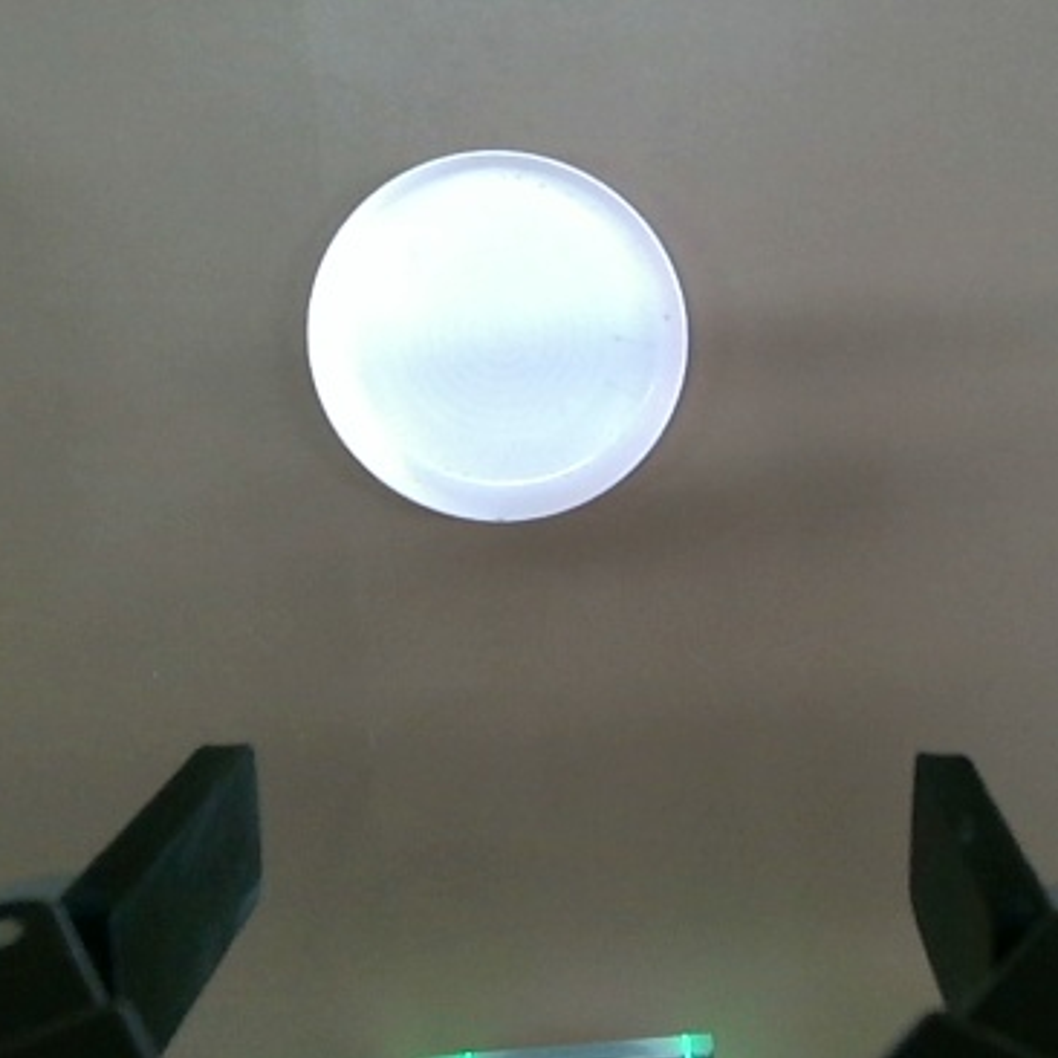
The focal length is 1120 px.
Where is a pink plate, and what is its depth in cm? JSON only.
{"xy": [498, 336], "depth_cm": 56.4}
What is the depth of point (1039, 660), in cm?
62.0
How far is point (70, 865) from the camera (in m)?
0.61
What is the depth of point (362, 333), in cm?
55.8
